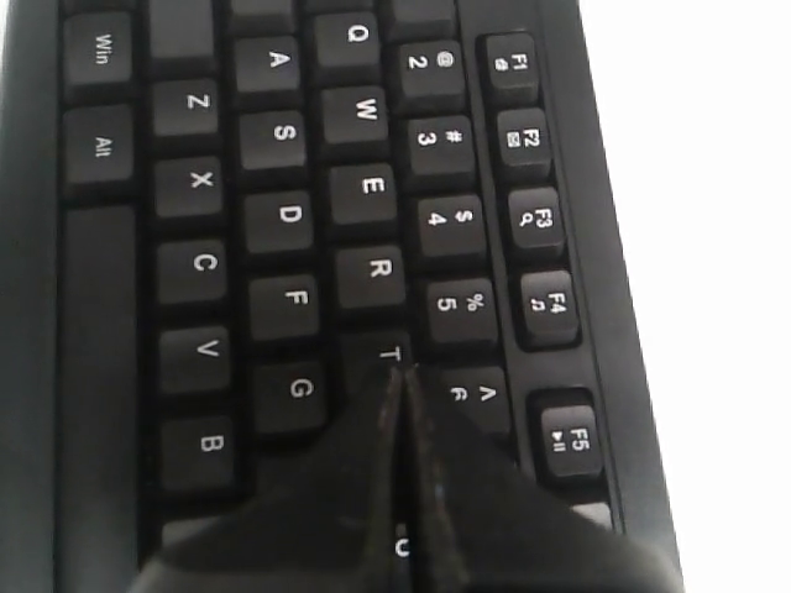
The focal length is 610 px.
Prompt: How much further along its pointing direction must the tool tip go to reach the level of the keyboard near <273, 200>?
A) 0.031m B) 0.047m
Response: A

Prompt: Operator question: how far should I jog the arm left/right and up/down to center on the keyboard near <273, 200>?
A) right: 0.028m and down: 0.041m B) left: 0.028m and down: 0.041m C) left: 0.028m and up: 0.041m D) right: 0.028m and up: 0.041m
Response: C

